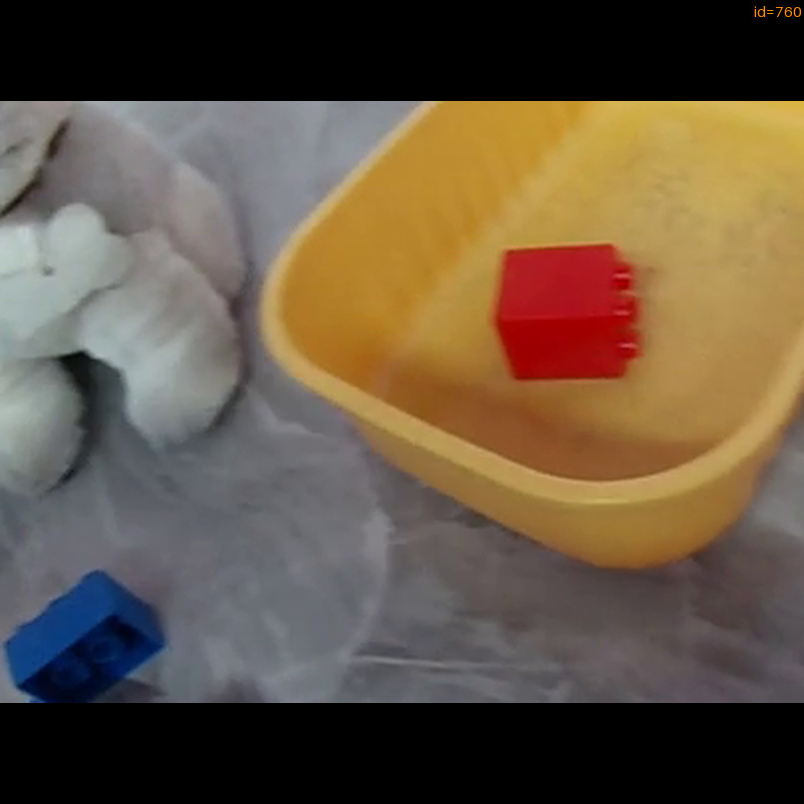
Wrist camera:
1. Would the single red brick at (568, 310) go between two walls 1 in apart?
no
